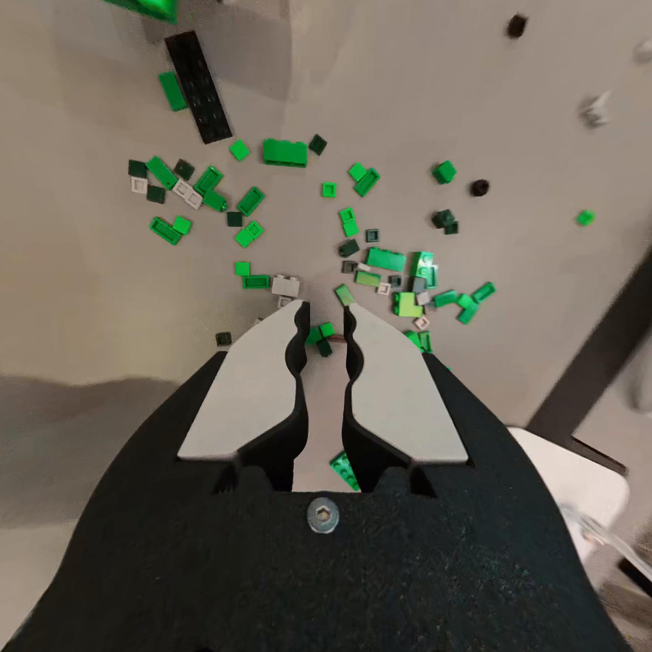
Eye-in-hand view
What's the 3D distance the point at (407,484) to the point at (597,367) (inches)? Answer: It comes to 10.2 in.
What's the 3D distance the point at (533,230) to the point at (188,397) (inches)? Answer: It comes to 9.1 in.
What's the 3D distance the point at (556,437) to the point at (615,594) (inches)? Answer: It comes to 88.2 in.
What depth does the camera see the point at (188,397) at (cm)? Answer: Approximately 7.7 cm.
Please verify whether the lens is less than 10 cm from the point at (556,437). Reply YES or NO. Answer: NO
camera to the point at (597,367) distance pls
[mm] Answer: Looks like 221 mm.
